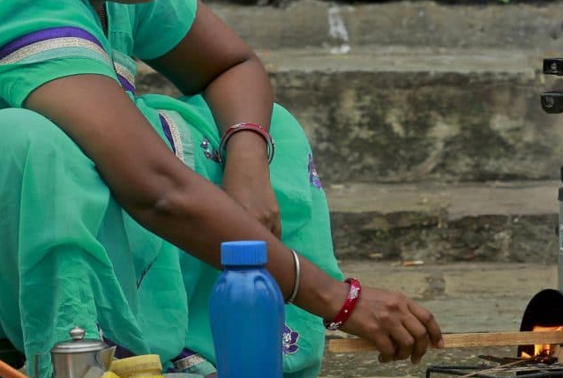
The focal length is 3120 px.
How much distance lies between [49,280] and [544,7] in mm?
5591

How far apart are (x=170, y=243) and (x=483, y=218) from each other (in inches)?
141

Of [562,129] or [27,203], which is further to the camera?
[562,129]

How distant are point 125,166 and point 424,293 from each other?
3237 mm

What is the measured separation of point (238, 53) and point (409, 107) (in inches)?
132

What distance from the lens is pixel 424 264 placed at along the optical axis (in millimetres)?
8924

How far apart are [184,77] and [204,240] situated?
1.24 meters

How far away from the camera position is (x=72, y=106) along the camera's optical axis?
16.3 feet

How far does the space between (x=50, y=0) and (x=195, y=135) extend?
72 centimetres

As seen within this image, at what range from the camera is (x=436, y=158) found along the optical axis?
961cm

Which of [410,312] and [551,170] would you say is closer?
[410,312]

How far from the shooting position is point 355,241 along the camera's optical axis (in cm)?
893

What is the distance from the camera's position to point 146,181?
496 centimetres

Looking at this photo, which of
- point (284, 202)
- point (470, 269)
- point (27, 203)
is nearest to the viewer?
point (27, 203)

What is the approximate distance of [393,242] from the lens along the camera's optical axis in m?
8.94

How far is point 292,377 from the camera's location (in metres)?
5.79

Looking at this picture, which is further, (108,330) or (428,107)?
(428,107)

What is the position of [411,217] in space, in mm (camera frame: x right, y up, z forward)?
(371, -81, 8899)

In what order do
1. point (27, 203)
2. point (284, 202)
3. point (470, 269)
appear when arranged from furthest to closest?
point (470, 269), point (284, 202), point (27, 203)

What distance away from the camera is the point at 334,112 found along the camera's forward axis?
375 inches

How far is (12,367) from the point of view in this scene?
5029mm

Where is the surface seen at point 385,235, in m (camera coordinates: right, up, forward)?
(0.30, -0.13, 8.92)

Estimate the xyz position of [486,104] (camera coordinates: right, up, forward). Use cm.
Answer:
(63, 26, 953)
